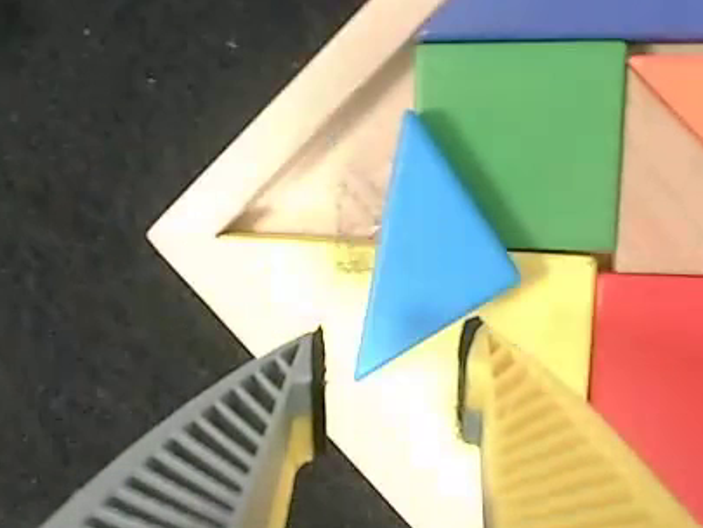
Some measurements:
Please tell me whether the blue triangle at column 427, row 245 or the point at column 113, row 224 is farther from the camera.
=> My answer is the point at column 113, row 224.
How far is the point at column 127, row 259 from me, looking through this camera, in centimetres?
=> I'd estimate 16.2 cm.
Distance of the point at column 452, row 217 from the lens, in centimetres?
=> Approximately 13.4 cm.
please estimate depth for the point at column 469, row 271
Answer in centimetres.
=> Close to 13.4 cm.
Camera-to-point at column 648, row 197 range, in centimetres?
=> Its depth is about 13.5 cm.
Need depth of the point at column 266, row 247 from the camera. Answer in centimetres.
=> 15.0 cm.
